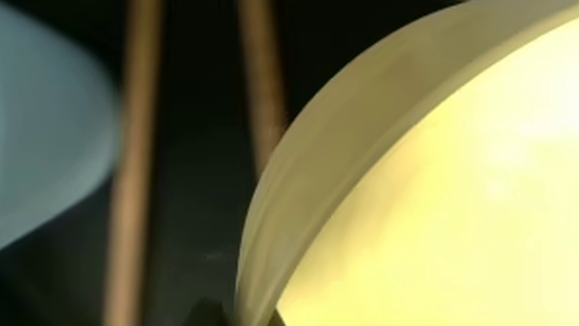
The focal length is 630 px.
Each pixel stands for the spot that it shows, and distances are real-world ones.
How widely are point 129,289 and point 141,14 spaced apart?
0.09 meters

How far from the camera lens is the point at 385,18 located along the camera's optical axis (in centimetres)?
18.6

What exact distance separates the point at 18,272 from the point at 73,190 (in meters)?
0.06

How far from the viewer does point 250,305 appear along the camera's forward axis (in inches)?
3.32

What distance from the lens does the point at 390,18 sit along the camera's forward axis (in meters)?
0.19

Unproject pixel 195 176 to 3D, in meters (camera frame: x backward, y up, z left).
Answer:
(-0.200, -0.004, 0.030)

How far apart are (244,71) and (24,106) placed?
0.08 metres

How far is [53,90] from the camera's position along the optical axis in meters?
0.15

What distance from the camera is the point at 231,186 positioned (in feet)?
0.65

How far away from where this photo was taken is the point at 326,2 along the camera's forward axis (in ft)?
0.62

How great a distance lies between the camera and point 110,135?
0.634ft

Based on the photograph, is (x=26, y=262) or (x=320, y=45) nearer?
(x=320, y=45)

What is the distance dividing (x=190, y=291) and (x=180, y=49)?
77 millimetres

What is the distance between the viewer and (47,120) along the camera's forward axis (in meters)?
0.14

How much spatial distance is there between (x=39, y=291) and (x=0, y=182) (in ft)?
0.33

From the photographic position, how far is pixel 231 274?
0.658ft

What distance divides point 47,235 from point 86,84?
6.2 centimetres

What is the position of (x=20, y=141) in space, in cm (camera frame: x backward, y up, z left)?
(-12.9, 0.4, 5.7)

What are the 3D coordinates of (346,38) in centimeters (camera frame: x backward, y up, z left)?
(-18.9, 3.7, -1.7)
